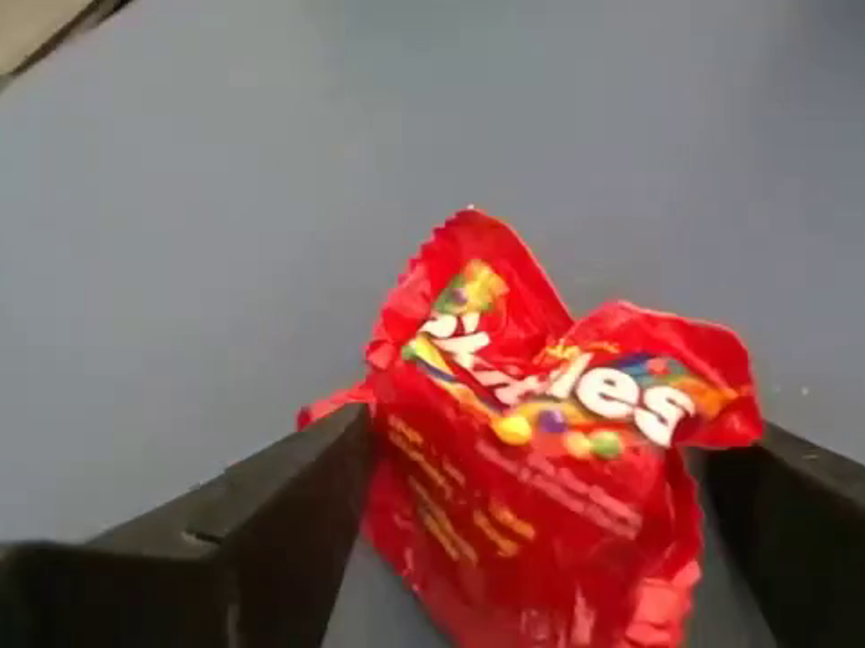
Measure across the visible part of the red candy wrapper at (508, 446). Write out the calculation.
Physical span ~ 5.9 cm
Edges: (366, 379), (700, 538)
Span in the image = sqrt((700 - 366)**2 + (538 - 379)**2) = 370 px
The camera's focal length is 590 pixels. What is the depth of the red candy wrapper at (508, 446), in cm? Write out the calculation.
Depth = focal length * physical span / span in the image = 590 * 5.9 / 370 = 9.4 cm
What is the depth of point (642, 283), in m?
0.120
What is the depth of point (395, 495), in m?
0.098
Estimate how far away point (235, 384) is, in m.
0.117
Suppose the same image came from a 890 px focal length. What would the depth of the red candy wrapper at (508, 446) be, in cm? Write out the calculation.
Depth = focal length * physical span / span in the image = 890 * 5.9 / 370 = 14.2 cm
